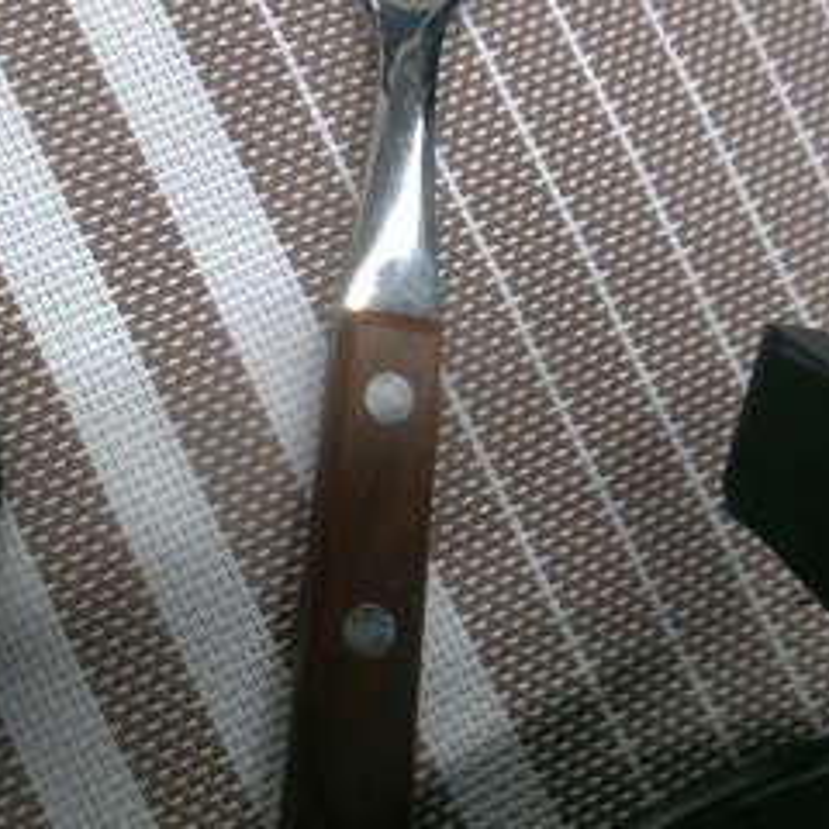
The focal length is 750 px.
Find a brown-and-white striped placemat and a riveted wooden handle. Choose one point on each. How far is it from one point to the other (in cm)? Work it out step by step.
Brown-and-white striped placemat: pixel (101, 260), depth ~ 9.3 cm
Riveted wooden handle: pixel (364, 519), depth ~ 7.8 cm
Offset across the image ~ 4.4 cm
Depth offset = 9.3 - 7.8 = 1.5 cm
Distance = sqrt(offset across the image**2 + depth offset**2) = sqrt(4.4**2 + 1.5**2) = 4.6 cm
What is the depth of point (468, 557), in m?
0.096
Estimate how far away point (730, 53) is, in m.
0.106
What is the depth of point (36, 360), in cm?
9.1
